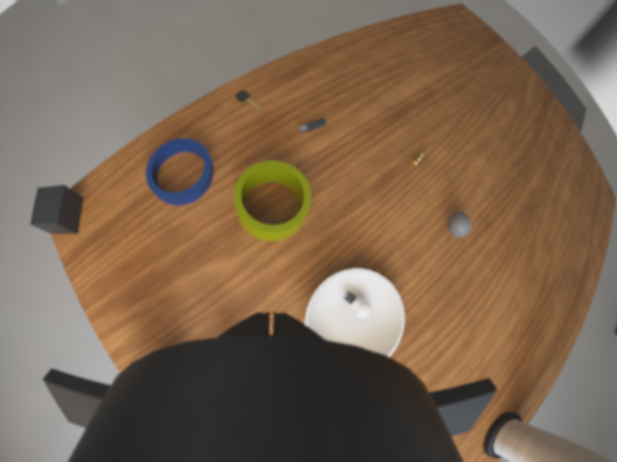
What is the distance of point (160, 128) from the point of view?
15.35 inches

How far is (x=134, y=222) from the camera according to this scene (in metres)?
0.348

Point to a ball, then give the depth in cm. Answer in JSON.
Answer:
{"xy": [459, 225], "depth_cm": 38.9}

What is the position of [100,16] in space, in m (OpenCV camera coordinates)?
(-1.461, -1.625, 1.289)

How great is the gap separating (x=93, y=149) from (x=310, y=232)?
49.64 inches

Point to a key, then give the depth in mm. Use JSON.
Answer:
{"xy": [246, 98], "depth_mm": 422}

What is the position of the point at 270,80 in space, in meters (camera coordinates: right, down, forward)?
(-0.059, -0.259, 0.443)

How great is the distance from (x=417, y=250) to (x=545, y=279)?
331 mm

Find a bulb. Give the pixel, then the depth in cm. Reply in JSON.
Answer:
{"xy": [357, 304], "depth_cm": 34.3}

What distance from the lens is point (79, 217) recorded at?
328mm

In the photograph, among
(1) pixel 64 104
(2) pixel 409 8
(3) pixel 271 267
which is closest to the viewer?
(3) pixel 271 267

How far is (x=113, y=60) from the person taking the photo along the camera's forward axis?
3.897 ft

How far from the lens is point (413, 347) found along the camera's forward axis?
1.206 ft

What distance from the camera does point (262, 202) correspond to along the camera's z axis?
385 millimetres

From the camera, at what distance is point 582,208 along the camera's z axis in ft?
1.712

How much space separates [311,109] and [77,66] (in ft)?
5.838

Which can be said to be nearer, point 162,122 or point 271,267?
point 271,267

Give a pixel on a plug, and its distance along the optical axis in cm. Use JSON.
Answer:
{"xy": [312, 125], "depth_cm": 41.8}

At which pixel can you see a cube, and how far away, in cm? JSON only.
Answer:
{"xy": [57, 209], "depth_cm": 27.7}

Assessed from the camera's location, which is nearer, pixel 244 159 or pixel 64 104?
pixel 244 159

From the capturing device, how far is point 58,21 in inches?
49.02

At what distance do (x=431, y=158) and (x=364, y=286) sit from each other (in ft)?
0.829
